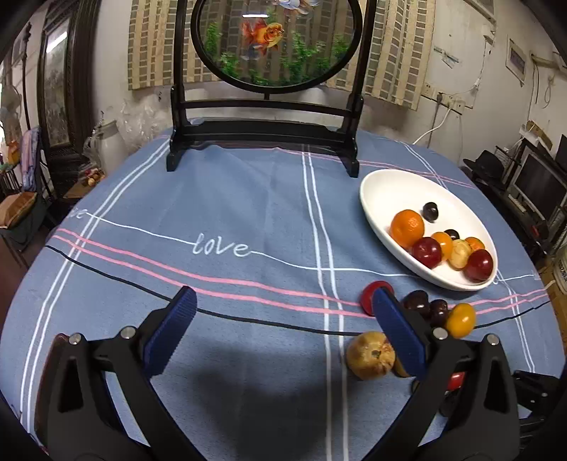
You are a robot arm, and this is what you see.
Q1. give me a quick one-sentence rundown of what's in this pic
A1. A blue striped tablecloth with a white bowl of fruit, more loose fruit beside it, and a black-framed stand holding an oval goldfish scene, with black gripper fingers in the foreground.

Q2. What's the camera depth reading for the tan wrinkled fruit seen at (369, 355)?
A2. about 13.1 cm

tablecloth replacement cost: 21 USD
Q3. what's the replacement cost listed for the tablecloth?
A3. It's listed at 21 USD.

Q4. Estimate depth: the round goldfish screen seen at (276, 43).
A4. about 27.6 cm

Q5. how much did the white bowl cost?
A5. Can't tell the bowl's price from the photo.

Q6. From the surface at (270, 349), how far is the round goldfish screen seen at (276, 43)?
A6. about 42.8 cm

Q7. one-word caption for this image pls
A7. Fruit

